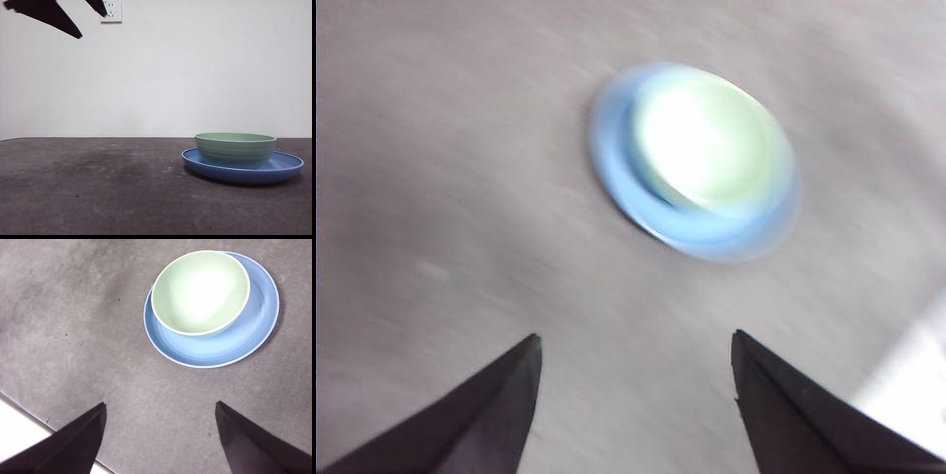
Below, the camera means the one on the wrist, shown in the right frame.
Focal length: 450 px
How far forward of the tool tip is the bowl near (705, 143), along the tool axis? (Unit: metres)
Approximately 0.353 m.
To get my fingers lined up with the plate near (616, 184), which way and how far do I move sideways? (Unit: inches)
Approximately 0.8 in left.
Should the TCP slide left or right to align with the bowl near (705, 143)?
The answer is right.
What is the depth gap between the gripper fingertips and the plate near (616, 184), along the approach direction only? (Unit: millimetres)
274 mm forward.
